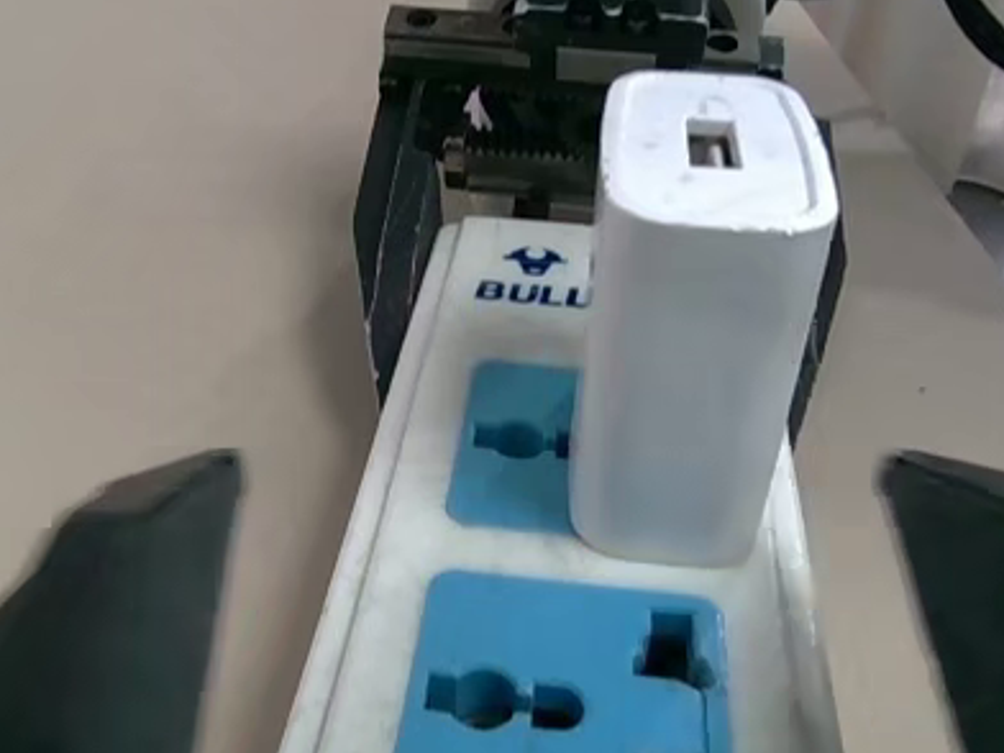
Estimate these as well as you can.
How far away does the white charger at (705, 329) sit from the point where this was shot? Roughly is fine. 105 mm
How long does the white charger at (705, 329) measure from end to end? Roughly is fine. 59 mm
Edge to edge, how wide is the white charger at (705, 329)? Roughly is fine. 23 mm
